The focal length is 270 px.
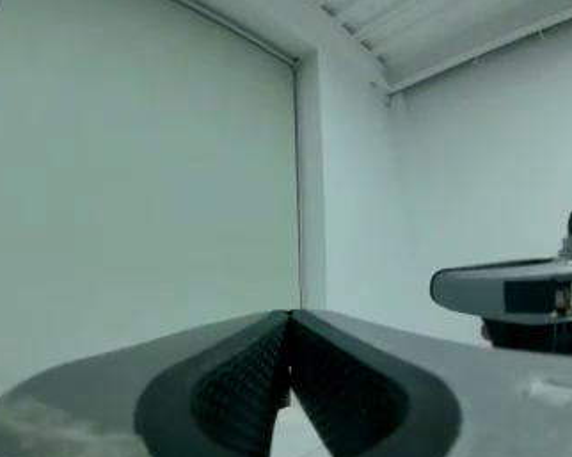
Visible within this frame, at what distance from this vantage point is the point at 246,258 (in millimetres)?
1229

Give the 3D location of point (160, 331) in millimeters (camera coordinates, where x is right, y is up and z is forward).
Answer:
(-465, -405, 958)

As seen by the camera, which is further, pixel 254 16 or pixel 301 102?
pixel 301 102

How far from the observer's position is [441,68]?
168.0 centimetres

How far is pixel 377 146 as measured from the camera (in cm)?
178.4

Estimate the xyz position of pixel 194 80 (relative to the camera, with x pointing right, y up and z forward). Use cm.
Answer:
(-44.2, 69.4, 110.4)

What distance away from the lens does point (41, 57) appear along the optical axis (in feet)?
2.20

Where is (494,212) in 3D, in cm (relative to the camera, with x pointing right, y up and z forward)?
(138.3, 5.1, 154.0)

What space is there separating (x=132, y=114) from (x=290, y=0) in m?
1.18

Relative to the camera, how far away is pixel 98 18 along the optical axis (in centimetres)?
79.4

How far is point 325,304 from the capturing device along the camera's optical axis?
1.27 metres

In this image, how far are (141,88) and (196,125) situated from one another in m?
0.30

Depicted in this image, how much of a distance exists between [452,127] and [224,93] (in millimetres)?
1677

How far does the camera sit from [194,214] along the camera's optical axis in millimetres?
1084

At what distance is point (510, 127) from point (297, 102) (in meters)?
1.51

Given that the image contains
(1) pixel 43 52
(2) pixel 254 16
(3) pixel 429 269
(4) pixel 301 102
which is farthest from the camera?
(3) pixel 429 269

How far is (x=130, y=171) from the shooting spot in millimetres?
922

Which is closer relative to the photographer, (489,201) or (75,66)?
(75,66)

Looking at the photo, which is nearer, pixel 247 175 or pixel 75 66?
pixel 75 66

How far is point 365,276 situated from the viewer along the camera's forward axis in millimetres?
1492

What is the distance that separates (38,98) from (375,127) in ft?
6.48

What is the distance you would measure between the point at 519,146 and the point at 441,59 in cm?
88.0

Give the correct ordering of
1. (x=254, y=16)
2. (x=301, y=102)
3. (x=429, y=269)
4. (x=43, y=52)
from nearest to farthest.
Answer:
(x=43, y=52)
(x=254, y=16)
(x=301, y=102)
(x=429, y=269)
